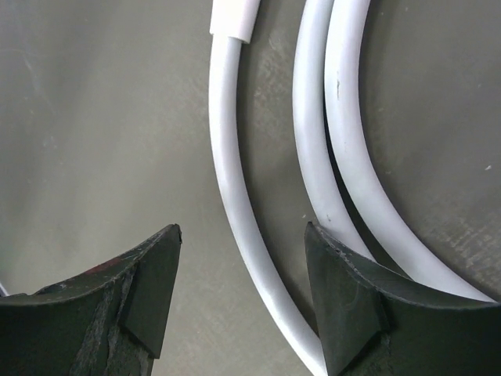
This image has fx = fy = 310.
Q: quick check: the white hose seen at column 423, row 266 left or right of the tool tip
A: That's right.
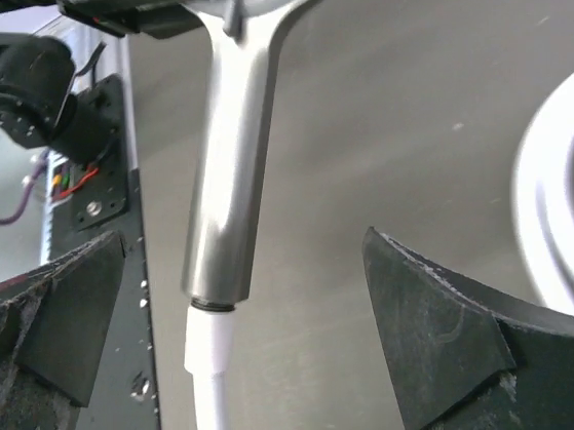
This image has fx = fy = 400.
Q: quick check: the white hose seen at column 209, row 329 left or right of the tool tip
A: That's left.
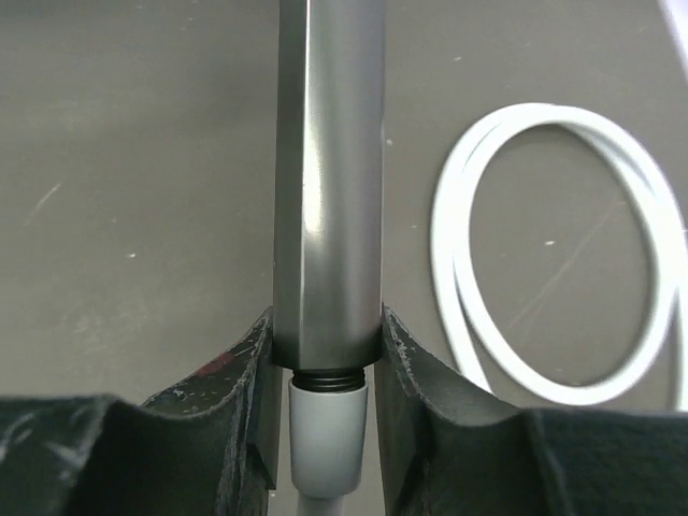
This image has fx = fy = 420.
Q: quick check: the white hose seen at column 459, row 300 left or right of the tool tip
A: That's right.
